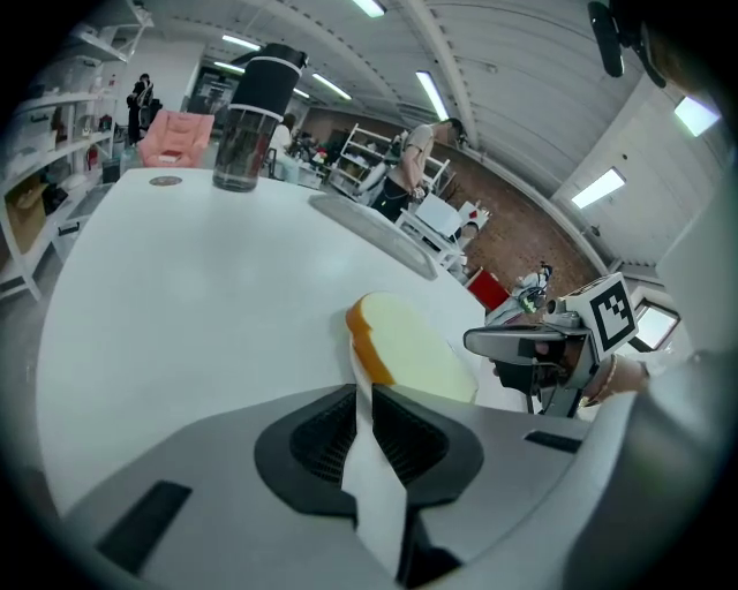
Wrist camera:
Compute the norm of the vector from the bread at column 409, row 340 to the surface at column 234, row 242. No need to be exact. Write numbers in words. Twenty-one centimetres.
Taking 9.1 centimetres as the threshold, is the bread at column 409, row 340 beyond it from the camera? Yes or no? Yes.
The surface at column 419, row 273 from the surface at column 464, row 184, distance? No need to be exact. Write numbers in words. Four hundred fifteen centimetres.
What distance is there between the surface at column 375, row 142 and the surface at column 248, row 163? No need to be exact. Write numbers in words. Five hundred two centimetres.
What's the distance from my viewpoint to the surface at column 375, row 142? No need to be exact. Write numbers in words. Three hundred fifty-seven centimetres.
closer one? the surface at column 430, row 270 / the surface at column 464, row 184 The surface at column 430, row 270.
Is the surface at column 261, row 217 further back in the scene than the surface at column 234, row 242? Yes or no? Yes.
